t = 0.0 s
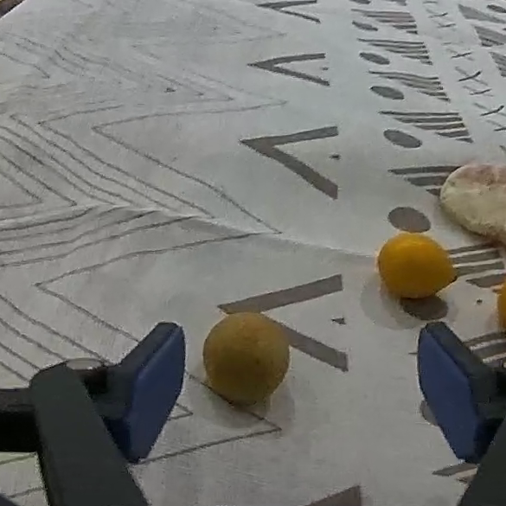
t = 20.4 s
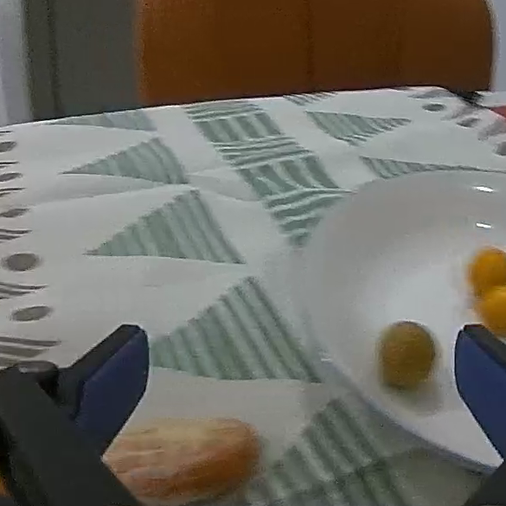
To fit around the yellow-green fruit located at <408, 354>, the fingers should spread 2.5 centimetres.
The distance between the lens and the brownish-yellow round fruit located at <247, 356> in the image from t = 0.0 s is 17.6 centimetres.
